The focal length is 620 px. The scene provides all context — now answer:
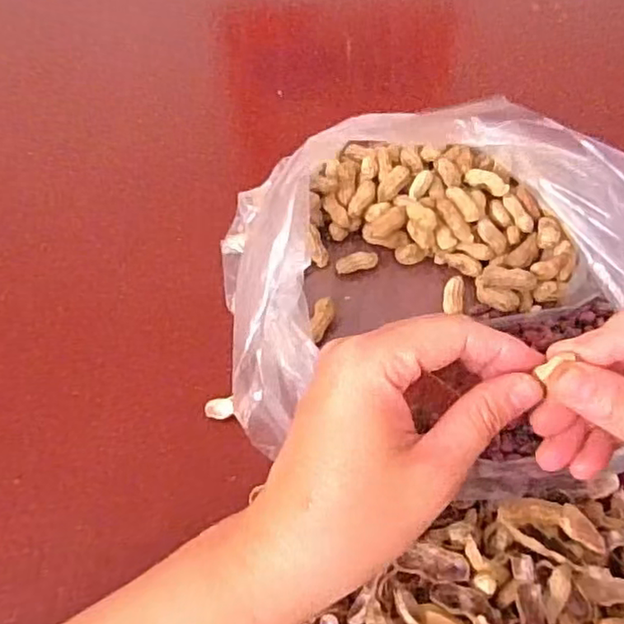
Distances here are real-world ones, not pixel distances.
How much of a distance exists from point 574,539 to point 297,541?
0.413 feet

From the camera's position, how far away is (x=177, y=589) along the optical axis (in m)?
0.23

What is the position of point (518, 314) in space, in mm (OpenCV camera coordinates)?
(117, 1, 337)

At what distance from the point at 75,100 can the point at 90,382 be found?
32.5 cm

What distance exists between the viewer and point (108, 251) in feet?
2.61

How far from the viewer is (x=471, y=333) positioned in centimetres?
24.1

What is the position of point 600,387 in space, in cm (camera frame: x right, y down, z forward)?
(11.1, 2.8, 22.7)

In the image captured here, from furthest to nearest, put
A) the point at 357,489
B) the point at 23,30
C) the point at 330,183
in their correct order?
the point at 23,30 > the point at 330,183 > the point at 357,489

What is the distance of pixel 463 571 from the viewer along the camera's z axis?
26.6cm

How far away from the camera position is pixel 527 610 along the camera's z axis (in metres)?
0.25

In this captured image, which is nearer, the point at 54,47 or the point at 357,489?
the point at 357,489

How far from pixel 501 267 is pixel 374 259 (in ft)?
0.24

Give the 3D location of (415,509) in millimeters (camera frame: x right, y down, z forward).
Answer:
(39, 68, 227)

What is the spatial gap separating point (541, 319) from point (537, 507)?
0.11m

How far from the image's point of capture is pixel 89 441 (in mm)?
798

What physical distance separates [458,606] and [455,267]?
172mm

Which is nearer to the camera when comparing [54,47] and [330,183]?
[330,183]

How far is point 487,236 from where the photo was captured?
1.118ft

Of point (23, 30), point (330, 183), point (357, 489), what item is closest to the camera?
point (357, 489)

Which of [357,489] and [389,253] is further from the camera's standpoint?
[389,253]

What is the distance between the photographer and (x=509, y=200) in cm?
34.7

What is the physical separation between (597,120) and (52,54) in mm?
753

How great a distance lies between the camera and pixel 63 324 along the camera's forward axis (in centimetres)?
75.4
